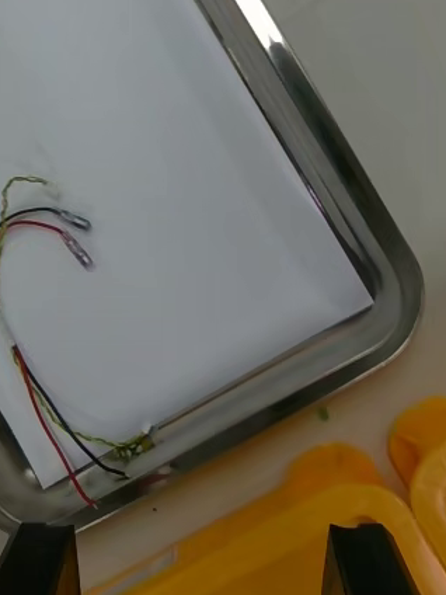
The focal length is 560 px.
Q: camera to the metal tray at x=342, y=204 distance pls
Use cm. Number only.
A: 27.7
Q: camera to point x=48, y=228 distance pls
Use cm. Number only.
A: 29.9
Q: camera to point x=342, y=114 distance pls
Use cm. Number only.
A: 28.7
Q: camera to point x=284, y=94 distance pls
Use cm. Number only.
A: 26.3
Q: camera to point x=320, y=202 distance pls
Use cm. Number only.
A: 29.0
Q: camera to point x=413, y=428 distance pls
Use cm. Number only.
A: 29.6
